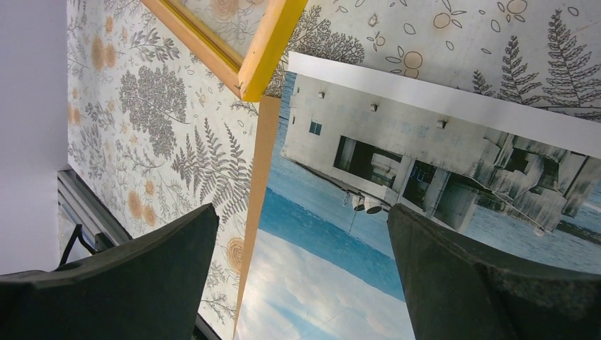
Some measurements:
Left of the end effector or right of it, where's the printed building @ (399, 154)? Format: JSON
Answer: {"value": "right"}
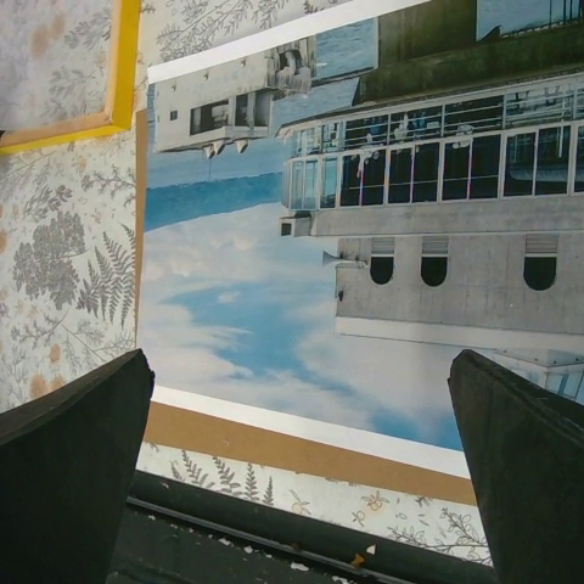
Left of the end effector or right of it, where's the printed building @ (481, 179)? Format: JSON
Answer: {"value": "right"}
